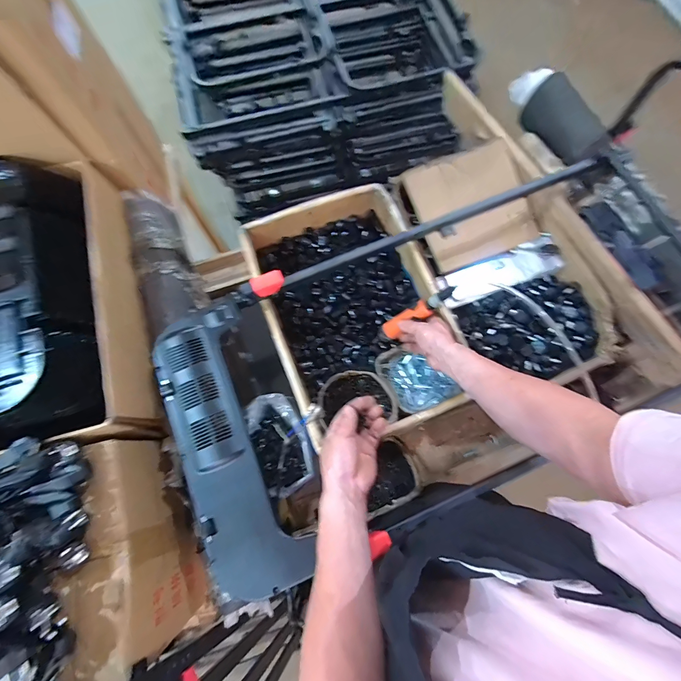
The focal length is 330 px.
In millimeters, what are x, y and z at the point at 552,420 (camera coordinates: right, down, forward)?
(277, 104, 438)

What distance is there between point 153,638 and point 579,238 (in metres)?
1.101

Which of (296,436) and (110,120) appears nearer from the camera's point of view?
(296,436)

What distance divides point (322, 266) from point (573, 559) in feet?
1.966

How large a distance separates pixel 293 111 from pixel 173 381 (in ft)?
3.530

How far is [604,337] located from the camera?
28.14 inches

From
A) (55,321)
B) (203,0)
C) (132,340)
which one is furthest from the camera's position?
(203,0)

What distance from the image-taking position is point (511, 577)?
26.8 centimetres

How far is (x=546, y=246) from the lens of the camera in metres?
0.797

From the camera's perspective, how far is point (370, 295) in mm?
808

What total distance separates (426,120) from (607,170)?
3.446 feet

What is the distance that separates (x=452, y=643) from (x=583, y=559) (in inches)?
5.06

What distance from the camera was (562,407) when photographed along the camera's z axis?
0.437 metres

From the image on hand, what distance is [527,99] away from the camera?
929 millimetres

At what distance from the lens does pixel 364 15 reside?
177.1 centimetres

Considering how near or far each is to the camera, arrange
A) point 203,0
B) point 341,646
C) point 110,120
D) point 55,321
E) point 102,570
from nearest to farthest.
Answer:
point 341,646
point 102,570
point 55,321
point 110,120
point 203,0

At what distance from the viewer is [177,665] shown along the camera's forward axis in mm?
545

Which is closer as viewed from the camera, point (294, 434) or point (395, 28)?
point (294, 434)

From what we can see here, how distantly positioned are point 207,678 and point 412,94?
199.7 cm

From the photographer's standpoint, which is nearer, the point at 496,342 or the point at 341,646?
the point at 341,646

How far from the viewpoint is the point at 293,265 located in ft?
2.706

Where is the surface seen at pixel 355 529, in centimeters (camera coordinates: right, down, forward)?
(2.0, 25.4, 45.0)

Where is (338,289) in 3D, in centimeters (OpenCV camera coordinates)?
(-0.5, -12.4, 81.1)
